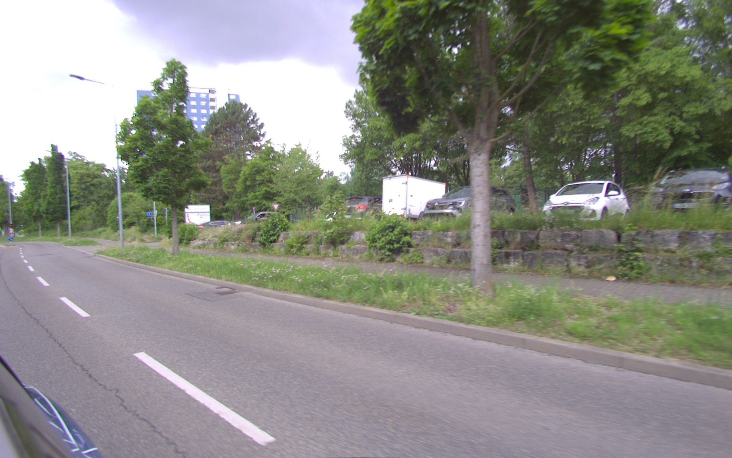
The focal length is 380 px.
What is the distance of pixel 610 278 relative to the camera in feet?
25.8

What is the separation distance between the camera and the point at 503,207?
1136 centimetres

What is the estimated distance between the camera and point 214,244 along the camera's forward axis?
22.7 metres

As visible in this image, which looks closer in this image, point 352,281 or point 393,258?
point 352,281

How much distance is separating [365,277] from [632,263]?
5592 mm

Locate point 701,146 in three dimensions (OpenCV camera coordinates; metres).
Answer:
(16.33, -3.78, 18.20)

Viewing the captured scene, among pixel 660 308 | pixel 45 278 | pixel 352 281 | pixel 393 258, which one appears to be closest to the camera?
pixel 660 308

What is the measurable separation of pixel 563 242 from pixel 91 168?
82.7 metres

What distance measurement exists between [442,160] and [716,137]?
15789 mm

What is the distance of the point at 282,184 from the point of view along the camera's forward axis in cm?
4347

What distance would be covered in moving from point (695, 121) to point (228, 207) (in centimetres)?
4942

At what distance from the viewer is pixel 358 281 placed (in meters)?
7.68

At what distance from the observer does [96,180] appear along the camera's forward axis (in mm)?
68237

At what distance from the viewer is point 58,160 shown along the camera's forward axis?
53573 millimetres

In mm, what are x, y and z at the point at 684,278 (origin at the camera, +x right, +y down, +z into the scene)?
(6109, 934, 7158)

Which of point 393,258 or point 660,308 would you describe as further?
point 393,258

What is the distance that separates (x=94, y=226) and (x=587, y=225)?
71.7 metres

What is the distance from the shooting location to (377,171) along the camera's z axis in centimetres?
3600

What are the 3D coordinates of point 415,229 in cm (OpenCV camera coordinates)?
(181, 7, 1253)

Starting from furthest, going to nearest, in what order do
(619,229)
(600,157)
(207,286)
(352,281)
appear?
(600,157)
(207,286)
(619,229)
(352,281)

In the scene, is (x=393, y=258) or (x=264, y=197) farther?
(x=264, y=197)

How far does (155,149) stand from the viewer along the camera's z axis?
578 inches

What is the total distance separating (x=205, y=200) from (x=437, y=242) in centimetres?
5336
